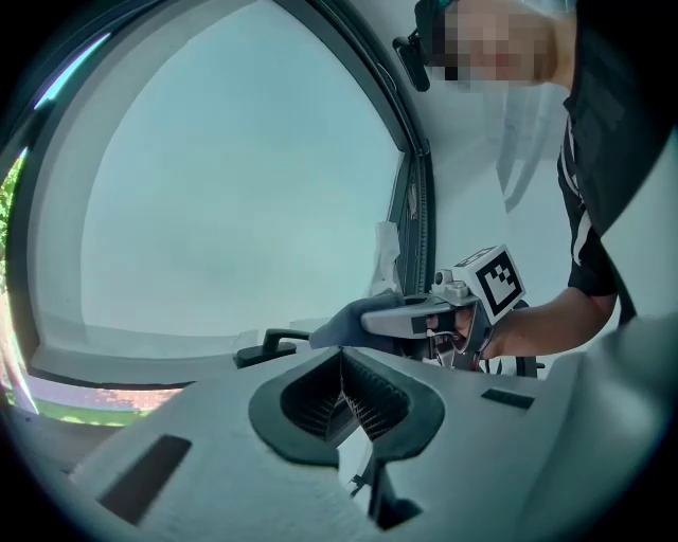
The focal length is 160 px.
Which one is more in the foreground, the spot at (381, 274) or the spot at (262, 347)?
Answer: In this photo, of the spot at (381, 274) and the spot at (262, 347), the one closer to the camera is the spot at (262, 347).
As seen in the photo, which lies farther from the camera: the spot at (198, 258) or the spot at (254, 219)?
Answer: Given the spot at (198, 258) and the spot at (254, 219), the farther one from the lens is the spot at (254, 219).
Work out how far the spot at (262, 347) is from the spot at (438, 252).
Answer: The spot at (262, 347) and the spot at (438, 252) are 58.7 centimetres apart.
Which of these is closer to the viewer: the spot at (451, 343) or the spot at (438, 252)?
Answer: Between the spot at (451, 343) and the spot at (438, 252), the one that comes first in depth is the spot at (451, 343).
What is the distance between the camera and the spot at (265, 209)?
Answer: The distance between the lens and the spot at (265, 209) is 24.2 centimetres.
